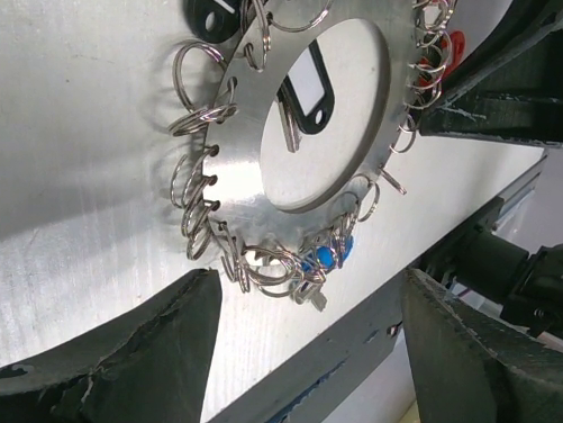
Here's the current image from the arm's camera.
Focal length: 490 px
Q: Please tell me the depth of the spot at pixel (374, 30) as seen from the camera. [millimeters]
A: 224 millimeters.
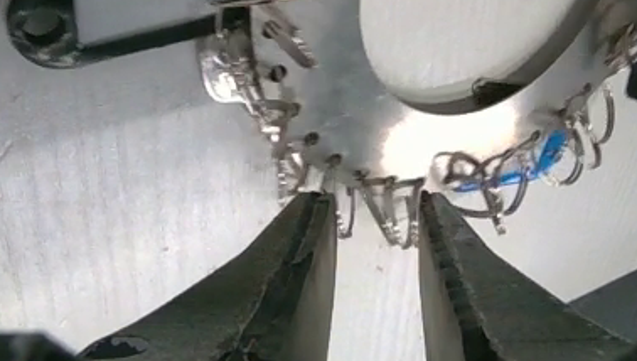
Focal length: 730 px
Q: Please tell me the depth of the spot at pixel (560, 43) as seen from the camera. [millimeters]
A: 225 millimeters.
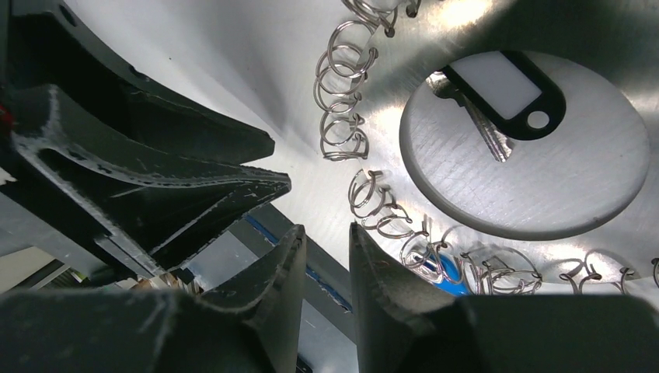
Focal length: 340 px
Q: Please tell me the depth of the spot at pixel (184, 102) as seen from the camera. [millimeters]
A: 168 millimeters.
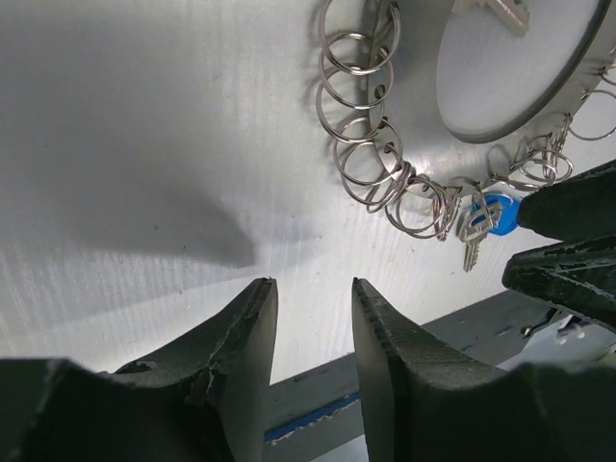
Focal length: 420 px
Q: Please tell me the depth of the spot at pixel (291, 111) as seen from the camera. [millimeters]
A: 130 millimeters.
